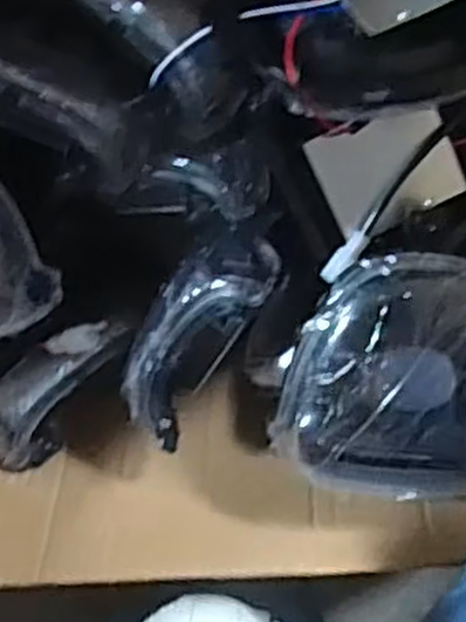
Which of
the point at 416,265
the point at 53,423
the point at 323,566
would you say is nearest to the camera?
the point at 416,265

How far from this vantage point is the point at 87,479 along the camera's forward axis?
1.805 feet

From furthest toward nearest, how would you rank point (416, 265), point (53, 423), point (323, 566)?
1. point (53, 423)
2. point (323, 566)
3. point (416, 265)

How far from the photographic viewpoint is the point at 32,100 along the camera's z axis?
415 mm

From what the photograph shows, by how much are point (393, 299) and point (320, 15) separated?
138 millimetres

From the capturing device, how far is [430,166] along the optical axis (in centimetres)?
45.8

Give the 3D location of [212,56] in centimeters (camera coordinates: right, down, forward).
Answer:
(-1.0, -12.3, 42.2)

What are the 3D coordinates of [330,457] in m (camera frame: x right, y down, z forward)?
(0.049, 0.073, 0.447)

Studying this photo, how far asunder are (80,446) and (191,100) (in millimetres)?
240

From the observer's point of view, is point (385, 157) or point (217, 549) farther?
point (217, 549)

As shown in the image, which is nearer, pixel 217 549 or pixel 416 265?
pixel 416 265

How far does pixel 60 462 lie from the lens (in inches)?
22.01

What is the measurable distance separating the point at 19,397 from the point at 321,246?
0.654ft

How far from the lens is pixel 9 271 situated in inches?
18.67

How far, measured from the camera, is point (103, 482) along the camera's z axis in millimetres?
548

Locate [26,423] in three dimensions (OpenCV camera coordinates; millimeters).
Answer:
(-120, 65, 532)

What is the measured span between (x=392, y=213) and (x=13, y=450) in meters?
0.262

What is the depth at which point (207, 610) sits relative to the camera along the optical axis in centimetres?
52.2

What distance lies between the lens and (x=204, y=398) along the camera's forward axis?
581 millimetres

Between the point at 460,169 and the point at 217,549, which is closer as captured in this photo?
the point at 460,169

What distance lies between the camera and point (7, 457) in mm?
542

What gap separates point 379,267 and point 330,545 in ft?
0.552

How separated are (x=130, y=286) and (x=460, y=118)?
254 mm
